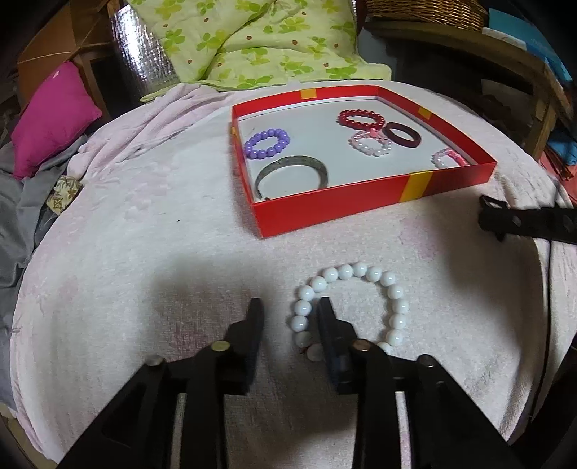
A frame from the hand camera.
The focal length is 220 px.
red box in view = 1
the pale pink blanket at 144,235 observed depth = 18.1 centimetres
